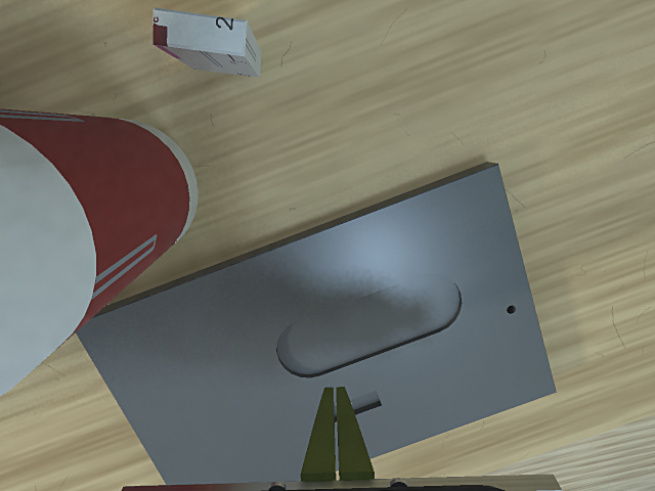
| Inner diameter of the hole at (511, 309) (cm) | 0.4 |
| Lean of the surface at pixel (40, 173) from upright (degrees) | 0 |
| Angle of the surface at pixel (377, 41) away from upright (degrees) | 90 |
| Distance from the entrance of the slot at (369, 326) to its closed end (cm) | 0.3 |
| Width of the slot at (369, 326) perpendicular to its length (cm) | 3.0 |
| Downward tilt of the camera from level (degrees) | 75 |
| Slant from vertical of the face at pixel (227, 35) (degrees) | 90 |
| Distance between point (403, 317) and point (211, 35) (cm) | 13.9 |
